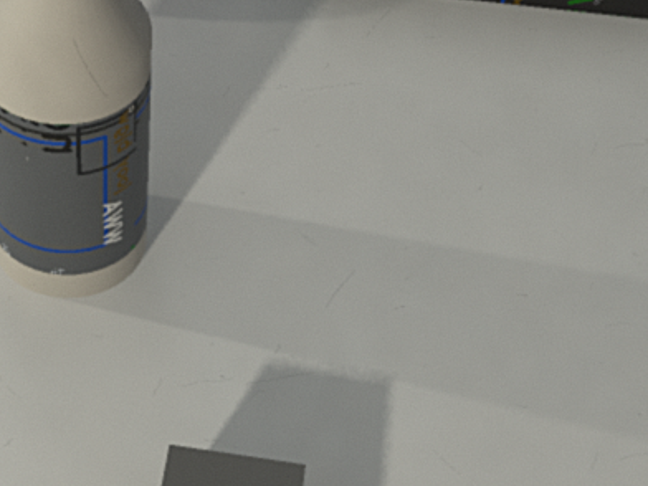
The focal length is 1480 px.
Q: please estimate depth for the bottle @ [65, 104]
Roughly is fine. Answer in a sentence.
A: The depth of the bottle @ [65, 104] is 20 inches.
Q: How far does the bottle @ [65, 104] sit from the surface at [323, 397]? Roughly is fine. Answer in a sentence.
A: The Euclidean distance from the surface at [323, 397] to the bottle @ [65, 104] measures 6 inches.
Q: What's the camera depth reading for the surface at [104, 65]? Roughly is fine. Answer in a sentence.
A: From where the picture was taken, the surface at [104, 65] is about 20 inches away.
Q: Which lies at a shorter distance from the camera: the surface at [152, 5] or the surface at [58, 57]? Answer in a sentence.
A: Weighing the surface at [152, 5] against the surface at [58, 57] for camera distance, the nearer is the surface at [58, 57].
